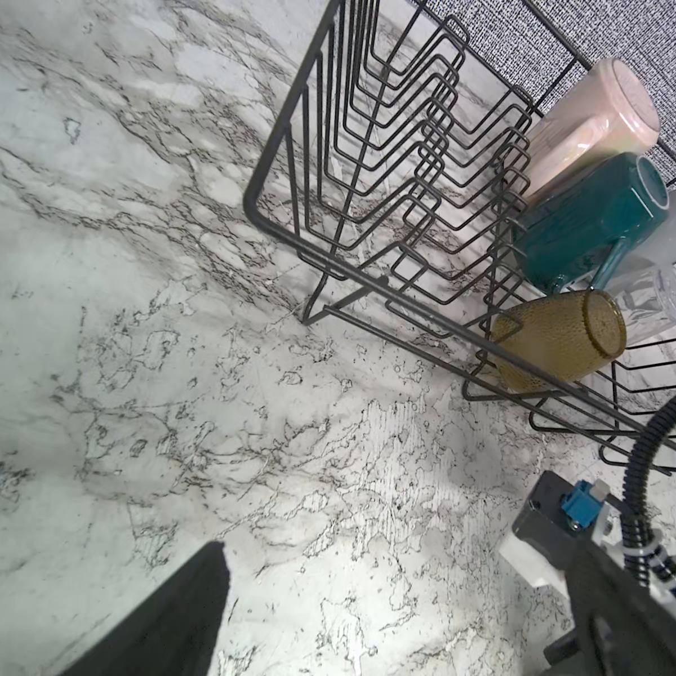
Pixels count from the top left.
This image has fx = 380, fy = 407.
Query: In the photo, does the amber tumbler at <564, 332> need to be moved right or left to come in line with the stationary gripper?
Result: left
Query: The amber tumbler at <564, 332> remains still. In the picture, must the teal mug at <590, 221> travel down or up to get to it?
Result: down
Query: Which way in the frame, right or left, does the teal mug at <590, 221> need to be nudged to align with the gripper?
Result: left
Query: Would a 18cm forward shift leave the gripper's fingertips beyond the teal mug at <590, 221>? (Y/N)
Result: N
